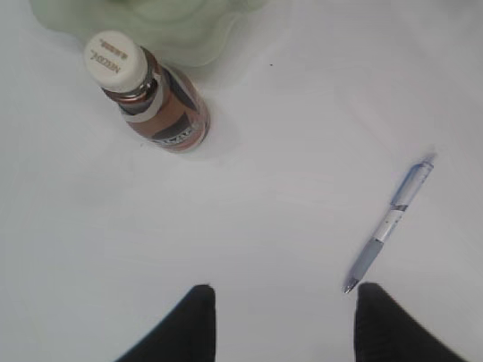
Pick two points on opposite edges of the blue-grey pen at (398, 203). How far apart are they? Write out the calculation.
Physical span ≈ 14.9 cm
Edges: (344, 292), (430, 154)
Apparent span = √((430 - 344)² + (292 - 154)²) = 163 px
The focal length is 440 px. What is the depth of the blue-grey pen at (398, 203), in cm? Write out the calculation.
Depth = focal length × physical span / apparent span = 440 × 14.9 / 163 = 40.2 cm
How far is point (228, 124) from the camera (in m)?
0.410
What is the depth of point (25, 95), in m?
0.416
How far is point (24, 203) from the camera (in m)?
0.411
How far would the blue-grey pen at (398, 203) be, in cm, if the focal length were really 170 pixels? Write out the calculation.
Depth = focal length × physical span / apparent span = 170 × 14.9 / 163 = 15.5 cm
